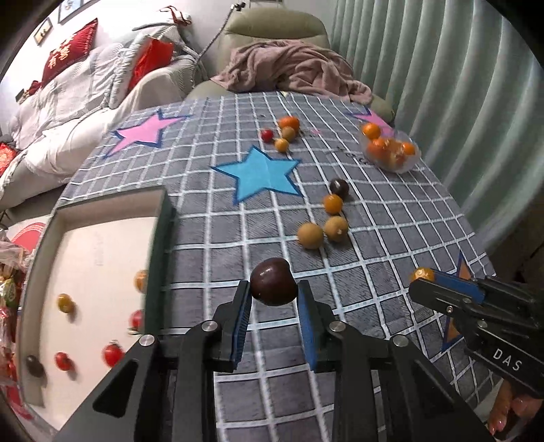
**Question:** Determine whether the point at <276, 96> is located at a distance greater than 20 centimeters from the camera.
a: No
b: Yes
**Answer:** b

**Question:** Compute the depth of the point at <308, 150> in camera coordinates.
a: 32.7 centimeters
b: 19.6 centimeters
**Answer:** a

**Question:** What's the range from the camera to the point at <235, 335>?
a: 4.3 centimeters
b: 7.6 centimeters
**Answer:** b

